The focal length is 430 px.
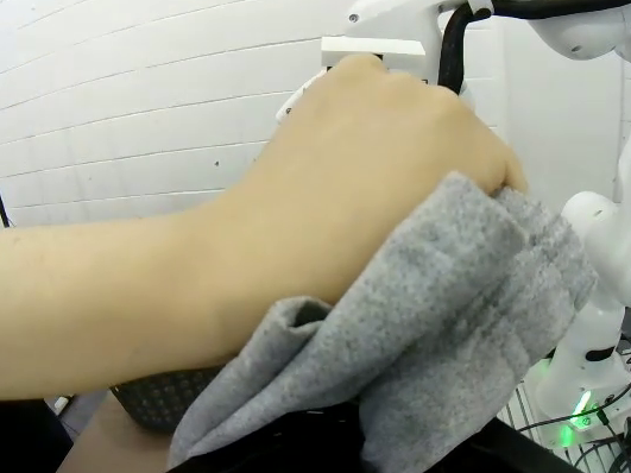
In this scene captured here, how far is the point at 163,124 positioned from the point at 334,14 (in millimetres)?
834

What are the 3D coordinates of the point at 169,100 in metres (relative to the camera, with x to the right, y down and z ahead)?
(-0.607, -0.566, 1.657)

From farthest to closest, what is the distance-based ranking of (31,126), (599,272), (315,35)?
(31,126)
(315,35)
(599,272)

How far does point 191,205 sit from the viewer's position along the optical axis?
182.0cm

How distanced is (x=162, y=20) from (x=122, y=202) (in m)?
0.844

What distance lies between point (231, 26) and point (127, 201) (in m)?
0.914

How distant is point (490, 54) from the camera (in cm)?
145.4

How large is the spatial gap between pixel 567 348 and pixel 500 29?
1.279 metres

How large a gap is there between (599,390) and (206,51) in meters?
1.684

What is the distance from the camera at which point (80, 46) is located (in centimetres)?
159.8

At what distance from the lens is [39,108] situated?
1.725 m

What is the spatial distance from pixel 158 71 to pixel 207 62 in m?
0.222

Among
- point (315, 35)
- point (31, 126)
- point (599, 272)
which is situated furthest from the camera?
point (31, 126)

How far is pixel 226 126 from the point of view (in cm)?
167.5

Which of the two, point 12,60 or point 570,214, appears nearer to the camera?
point 570,214

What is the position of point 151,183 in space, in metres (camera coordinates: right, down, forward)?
(-0.727, -0.233, 1.802)

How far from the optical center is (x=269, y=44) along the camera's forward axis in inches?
60.91

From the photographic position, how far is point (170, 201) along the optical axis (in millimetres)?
1822

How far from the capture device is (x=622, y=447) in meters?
0.554

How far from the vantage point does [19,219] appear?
1.989 meters

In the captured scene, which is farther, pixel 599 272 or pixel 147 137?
pixel 147 137

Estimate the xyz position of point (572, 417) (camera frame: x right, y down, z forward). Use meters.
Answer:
(0.455, 0.321, 0.618)
